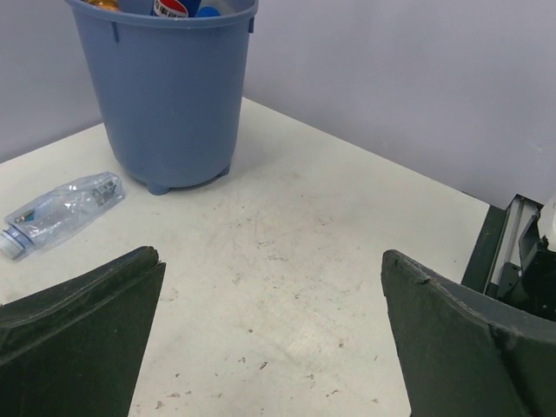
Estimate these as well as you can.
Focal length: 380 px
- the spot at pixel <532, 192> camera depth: 69.6 cm
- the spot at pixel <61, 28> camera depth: 60.5 cm
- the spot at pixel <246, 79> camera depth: 94.5 cm
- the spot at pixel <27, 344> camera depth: 7.3 cm
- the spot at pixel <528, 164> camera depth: 67.5 cm
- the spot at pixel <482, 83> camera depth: 65.5 cm
